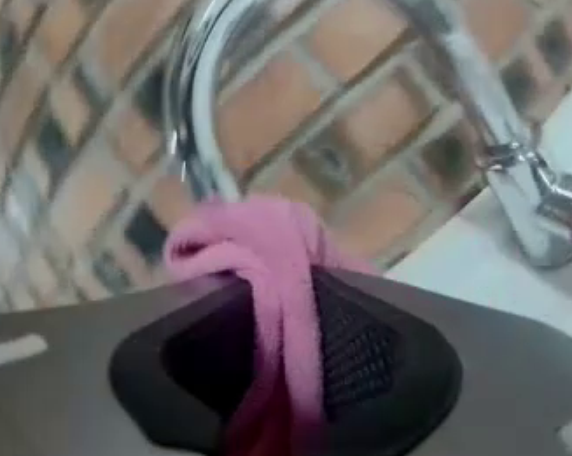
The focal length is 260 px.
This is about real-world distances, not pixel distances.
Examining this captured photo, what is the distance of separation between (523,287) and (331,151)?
18.4 cm

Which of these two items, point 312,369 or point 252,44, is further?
point 252,44

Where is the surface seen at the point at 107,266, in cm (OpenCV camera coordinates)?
(-18.6, 5.0, 26.1)

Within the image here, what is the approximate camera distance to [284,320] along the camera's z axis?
0.111 metres

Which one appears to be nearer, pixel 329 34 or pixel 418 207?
pixel 329 34

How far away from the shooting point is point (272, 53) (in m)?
0.161

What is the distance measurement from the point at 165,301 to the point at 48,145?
0.275 metres

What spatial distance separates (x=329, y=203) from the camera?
0.659ft

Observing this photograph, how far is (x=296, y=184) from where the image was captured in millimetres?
198

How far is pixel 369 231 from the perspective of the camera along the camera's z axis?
0.675 ft

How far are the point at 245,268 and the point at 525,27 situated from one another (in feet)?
0.870

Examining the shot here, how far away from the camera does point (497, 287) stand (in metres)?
0.183

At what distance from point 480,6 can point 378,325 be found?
0.750 feet

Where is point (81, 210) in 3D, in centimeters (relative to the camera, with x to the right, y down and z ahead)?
(-21.1, -0.5, 24.1)

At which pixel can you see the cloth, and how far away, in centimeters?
(266, 285), 10.7 centimeters

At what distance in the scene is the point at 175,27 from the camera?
0.160 metres

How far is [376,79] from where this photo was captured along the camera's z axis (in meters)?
0.160

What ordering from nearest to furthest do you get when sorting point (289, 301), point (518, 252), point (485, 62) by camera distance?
point (289, 301)
point (485, 62)
point (518, 252)
